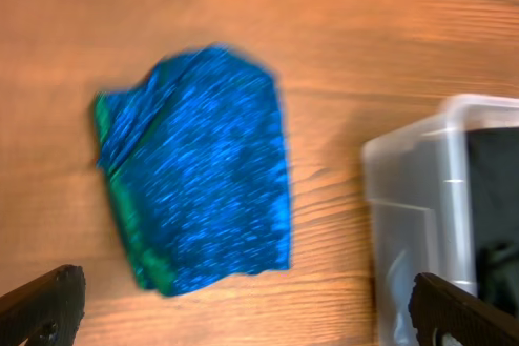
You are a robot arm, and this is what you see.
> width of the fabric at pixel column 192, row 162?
approx. 156 millimeters
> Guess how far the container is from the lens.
approx. 317 millimeters
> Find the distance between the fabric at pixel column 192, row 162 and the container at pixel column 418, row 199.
approx. 211 millimeters
